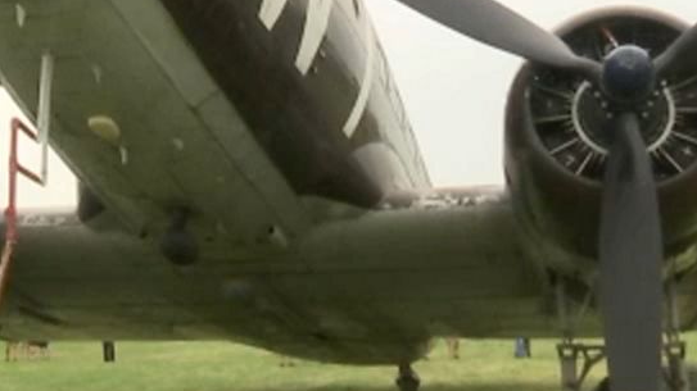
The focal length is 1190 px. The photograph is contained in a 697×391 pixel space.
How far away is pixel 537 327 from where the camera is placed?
11060mm

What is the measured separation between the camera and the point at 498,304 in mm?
9965

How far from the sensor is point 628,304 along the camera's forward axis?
23.8 feet

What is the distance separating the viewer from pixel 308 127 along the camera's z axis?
8076 millimetres

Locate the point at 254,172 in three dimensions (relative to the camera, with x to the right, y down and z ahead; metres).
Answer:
(-0.62, -0.15, 7.93)

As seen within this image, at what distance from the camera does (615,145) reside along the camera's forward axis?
7.15 metres

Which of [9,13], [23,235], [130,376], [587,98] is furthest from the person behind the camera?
[130,376]

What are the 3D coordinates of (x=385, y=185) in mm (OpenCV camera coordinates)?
(274, -83, 9271)

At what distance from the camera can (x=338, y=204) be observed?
28.4 ft

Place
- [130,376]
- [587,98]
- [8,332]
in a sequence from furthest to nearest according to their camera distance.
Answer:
1. [130,376]
2. [8,332]
3. [587,98]

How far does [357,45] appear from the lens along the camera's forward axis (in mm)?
9286

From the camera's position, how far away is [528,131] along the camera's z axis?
7.37 meters

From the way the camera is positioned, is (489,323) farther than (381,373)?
No

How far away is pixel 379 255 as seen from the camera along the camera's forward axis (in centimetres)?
890

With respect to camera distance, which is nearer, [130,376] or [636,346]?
[636,346]

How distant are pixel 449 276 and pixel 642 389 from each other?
89.9 inches

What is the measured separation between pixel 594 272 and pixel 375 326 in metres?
3.05

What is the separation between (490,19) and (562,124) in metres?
0.81

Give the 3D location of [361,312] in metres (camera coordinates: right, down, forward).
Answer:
(0.09, 0.95, 10.02)

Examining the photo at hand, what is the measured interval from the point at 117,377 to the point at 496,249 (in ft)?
47.1

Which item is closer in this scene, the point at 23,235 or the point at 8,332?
the point at 23,235

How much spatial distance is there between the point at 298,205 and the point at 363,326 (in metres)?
2.41

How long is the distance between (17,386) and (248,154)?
13719 millimetres
